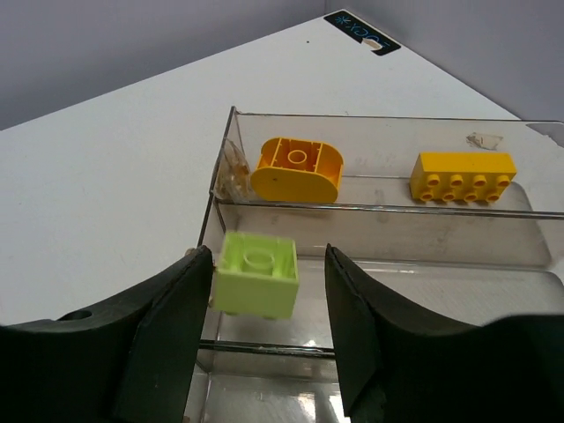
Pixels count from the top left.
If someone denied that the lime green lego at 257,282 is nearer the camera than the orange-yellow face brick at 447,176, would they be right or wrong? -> wrong
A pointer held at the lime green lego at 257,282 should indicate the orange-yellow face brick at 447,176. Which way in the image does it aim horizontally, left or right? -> right
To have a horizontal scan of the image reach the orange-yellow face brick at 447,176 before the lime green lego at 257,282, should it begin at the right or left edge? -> right
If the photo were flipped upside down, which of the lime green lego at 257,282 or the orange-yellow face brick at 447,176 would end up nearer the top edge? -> the lime green lego
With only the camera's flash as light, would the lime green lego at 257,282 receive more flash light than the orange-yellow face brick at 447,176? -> yes
